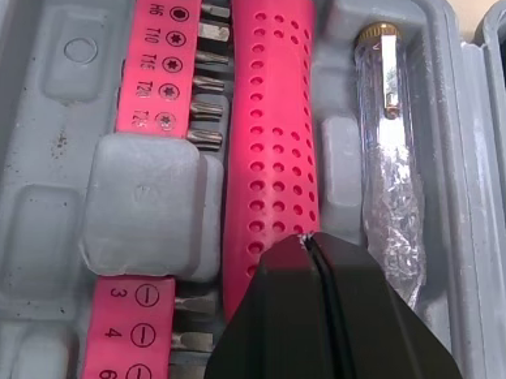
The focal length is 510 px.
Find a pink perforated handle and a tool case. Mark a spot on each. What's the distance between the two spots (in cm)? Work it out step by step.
Pink perforated handle: at (273, 125), depth: about 12.1 cm
Tool case: at (33, 150), depth: about 12.2 cm
Offset across the image: about 5.8 cm
Depth offset = 12.2 - 12.1 = 0.1 cm
Distance = sqrt(offset across the image^2 + depth offset^2) = sqrt(5.8^2 + 0.1^2) = 5.8 cm
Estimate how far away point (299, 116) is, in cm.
12.5
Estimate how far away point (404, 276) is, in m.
0.116
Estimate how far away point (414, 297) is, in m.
0.116
